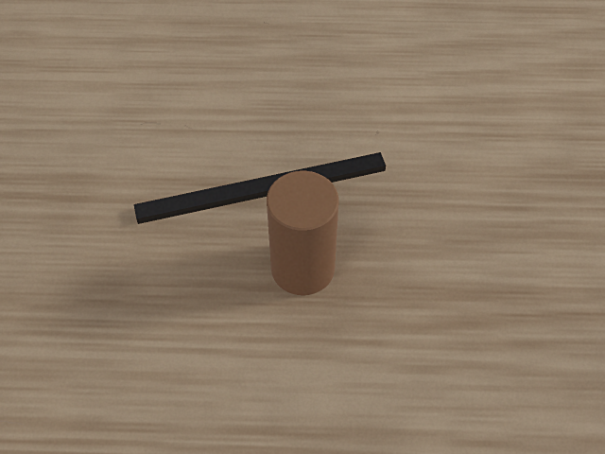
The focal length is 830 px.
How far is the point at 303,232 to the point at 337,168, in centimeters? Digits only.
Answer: 8
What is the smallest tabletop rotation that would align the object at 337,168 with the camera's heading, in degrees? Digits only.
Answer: 76
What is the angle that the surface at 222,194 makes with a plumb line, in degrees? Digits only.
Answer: 89
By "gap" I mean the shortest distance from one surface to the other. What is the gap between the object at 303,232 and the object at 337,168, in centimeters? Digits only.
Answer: 3
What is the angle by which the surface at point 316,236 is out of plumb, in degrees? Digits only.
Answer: 0
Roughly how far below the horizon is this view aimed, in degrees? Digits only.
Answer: 57
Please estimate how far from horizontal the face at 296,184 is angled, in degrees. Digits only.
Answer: 0
